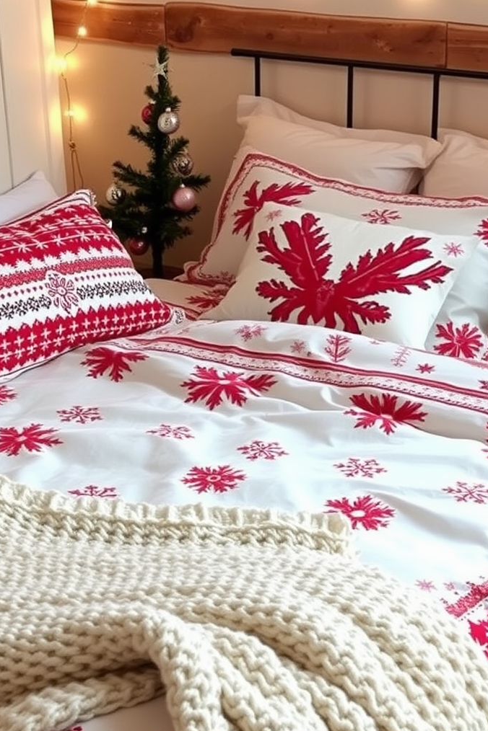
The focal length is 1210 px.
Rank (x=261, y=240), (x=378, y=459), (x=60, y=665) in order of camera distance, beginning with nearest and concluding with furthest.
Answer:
(x=60, y=665) < (x=378, y=459) < (x=261, y=240)

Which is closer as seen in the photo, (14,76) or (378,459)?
(378,459)

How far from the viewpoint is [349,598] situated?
5.20 feet

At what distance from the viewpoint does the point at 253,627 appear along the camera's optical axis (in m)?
1.52

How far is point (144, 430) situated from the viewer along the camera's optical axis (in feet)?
7.21

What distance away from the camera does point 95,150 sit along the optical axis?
358 centimetres

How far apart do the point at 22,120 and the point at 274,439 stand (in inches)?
52.4

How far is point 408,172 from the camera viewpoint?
289 centimetres

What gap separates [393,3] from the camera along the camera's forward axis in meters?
2.94

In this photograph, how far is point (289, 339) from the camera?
2.43m

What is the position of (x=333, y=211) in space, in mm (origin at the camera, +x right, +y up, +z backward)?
(203, 348, -2720)

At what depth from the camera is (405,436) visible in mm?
2147

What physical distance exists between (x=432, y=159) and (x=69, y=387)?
107 centimetres

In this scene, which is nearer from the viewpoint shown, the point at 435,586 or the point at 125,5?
the point at 435,586

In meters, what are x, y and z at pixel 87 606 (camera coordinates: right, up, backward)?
(-0.20, -0.31, -1.58)

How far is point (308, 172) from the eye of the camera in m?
2.87

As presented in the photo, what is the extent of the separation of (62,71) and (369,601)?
240 centimetres

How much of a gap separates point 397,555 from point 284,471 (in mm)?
303

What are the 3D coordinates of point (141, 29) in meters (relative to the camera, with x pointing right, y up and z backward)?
(-0.29, 0.94, -3.34)

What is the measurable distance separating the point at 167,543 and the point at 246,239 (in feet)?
3.95

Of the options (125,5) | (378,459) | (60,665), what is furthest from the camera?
(125,5)

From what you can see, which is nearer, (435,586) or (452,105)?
(435,586)

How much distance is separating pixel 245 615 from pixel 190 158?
2056 mm
